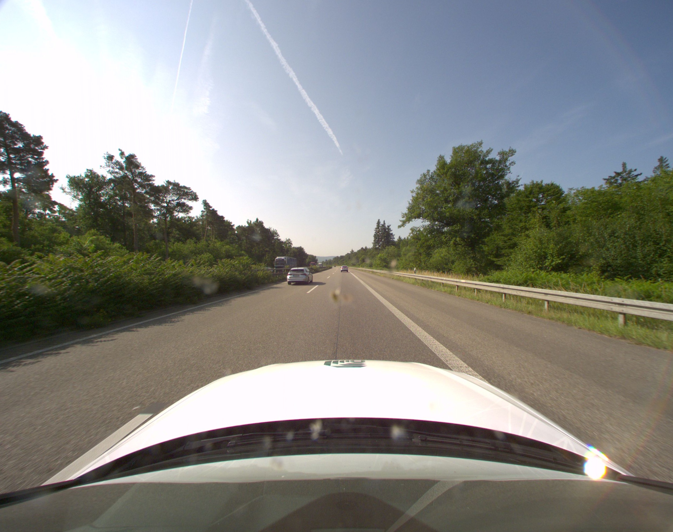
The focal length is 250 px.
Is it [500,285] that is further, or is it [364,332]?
[500,285]

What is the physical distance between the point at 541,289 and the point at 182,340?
11.3 metres

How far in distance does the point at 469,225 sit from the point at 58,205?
97.0m

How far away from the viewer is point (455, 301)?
34.5ft

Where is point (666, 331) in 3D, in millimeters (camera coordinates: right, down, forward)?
(6571, 1337, 5091)

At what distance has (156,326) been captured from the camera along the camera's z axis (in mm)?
6607

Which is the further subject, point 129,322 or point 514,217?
point 514,217

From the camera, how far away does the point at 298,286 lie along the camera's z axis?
1921 cm

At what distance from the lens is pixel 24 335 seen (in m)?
5.21

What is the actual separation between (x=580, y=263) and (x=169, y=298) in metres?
18.0

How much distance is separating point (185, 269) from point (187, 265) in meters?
1.52

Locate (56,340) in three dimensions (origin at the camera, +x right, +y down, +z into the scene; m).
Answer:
(-6.19, 1.63, 5.48)

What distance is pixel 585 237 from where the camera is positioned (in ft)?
39.4

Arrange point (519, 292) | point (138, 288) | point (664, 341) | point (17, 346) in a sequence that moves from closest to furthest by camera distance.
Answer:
point (664, 341)
point (17, 346)
point (138, 288)
point (519, 292)

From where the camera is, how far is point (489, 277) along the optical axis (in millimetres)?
11982

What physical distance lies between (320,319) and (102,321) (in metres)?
5.73

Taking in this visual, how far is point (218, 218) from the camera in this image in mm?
71855

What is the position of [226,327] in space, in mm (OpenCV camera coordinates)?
(-2996, 1609, 6547)

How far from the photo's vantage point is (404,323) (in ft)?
21.9

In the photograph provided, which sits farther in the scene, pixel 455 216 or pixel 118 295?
pixel 455 216

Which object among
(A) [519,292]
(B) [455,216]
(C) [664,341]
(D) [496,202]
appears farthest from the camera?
(D) [496,202]

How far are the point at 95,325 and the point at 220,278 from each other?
277 inches

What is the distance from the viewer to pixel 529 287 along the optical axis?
8228mm
